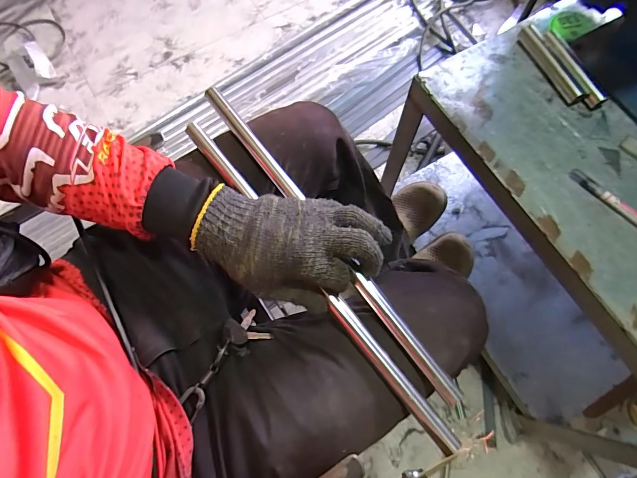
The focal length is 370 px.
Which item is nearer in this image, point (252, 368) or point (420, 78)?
point (252, 368)

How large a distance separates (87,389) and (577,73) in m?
0.657

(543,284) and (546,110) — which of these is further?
(543,284)

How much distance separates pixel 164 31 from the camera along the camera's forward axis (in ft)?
4.042

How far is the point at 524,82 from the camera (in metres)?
0.514

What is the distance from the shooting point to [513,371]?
30.49 inches

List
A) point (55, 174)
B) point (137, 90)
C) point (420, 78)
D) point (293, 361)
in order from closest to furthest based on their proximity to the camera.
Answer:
point (55, 174) < point (293, 361) < point (420, 78) < point (137, 90)

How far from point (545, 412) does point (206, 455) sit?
704 millimetres

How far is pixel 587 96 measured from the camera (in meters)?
0.494

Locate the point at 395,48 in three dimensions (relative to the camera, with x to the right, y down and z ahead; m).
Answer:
(0.244, -0.602, 1.168)

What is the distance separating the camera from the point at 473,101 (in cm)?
50.6

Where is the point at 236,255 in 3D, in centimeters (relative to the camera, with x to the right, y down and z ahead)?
(-7.3, 1.5, 33.4)

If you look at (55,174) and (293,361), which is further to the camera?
(293,361)

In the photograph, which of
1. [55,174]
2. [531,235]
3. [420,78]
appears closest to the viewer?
[55,174]

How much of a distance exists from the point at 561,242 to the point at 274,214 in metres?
0.346

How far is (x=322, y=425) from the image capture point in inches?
13.37

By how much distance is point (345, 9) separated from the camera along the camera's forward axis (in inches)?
49.06

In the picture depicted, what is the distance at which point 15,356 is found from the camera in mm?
248

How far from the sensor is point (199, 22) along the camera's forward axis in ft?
4.128

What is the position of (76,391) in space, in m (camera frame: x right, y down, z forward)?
(-0.168, 0.106, 0.264)

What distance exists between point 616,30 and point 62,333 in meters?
0.742

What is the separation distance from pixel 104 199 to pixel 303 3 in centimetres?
122.6

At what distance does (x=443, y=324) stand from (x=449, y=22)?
1.187m
